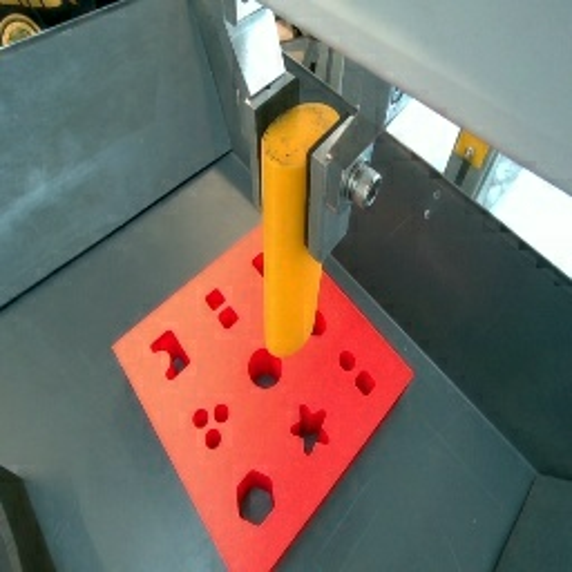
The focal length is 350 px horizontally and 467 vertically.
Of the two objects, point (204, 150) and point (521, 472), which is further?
point (204, 150)

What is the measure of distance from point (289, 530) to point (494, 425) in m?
0.262

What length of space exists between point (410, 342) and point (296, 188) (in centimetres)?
36.5

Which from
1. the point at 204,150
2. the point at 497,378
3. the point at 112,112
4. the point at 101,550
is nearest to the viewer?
the point at 101,550

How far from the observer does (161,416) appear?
33.9 cm

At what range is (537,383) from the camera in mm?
355

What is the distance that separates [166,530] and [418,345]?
32.9 cm

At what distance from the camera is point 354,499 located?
359 millimetres

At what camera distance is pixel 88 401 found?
39.3 cm

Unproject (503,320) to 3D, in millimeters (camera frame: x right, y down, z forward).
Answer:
(235, 27, 362)

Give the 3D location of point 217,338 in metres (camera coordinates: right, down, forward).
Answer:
(-0.067, 0.043, 0.379)

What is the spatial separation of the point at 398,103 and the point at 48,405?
0.436 m

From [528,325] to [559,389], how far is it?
5.5 cm

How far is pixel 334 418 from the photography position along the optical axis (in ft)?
1.132

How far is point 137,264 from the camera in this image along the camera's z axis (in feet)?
1.572

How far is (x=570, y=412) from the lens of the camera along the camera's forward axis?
1.116 ft

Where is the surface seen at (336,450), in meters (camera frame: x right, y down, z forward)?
(0.054, 0.118, 0.332)

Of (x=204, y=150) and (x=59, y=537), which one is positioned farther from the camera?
(x=204, y=150)

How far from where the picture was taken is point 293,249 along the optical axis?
0.142 meters

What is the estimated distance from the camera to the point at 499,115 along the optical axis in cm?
6.1

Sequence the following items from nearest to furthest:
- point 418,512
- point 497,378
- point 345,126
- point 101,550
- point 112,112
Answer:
1. point 345,126
2. point 101,550
3. point 418,512
4. point 497,378
5. point 112,112

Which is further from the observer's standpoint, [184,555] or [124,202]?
[124,202]

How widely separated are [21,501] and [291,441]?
0.852ft
